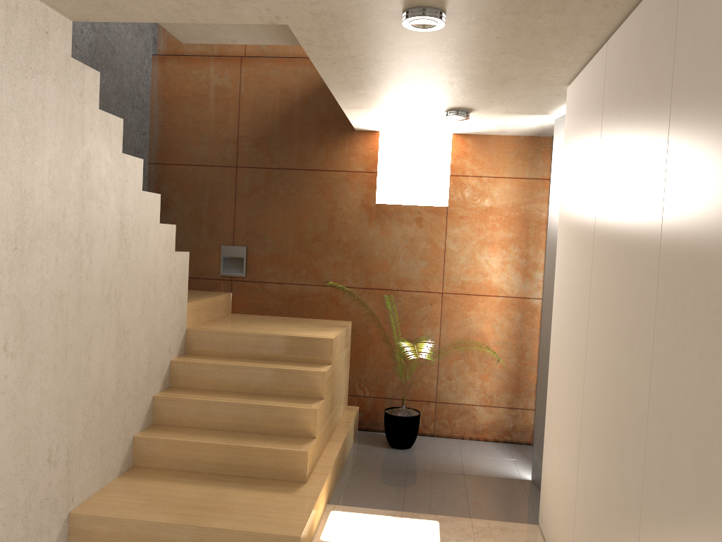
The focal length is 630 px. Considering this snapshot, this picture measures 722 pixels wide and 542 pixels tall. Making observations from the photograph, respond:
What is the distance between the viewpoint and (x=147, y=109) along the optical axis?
17.6 ft

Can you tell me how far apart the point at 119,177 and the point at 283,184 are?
2069 mm

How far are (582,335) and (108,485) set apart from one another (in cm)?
259

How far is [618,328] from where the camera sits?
7.58 ft

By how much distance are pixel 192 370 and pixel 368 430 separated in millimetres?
1791

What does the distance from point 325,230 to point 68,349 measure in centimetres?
266

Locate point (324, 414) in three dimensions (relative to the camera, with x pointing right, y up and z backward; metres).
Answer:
(-0.24, -0.94, -4.09)

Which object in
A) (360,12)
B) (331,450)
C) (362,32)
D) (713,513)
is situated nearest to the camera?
(713,513)

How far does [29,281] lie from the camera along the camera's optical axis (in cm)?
264

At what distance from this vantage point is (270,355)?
14.3ft

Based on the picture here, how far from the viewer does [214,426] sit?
3889mm

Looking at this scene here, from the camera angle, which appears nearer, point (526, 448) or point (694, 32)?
point (694, 32)

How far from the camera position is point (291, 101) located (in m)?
5.27

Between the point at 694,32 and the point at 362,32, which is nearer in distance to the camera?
the point at 694,32

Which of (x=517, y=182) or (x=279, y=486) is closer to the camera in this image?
(x=279, y=486)

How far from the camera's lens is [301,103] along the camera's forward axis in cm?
526

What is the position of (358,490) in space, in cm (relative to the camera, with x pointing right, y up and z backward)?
(-2, -141, -404)

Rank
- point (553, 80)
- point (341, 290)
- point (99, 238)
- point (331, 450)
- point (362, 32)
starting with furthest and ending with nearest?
point (341, 290) → point (331, 450) → point (553, 80) → point (99, 238) → point (362, 32)

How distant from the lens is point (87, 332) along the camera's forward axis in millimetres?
3118

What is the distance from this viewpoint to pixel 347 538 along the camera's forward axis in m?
3.30

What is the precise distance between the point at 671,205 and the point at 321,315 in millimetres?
3720

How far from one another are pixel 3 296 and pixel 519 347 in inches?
151

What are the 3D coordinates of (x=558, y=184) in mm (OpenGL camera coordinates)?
(1303, 571, -4133)
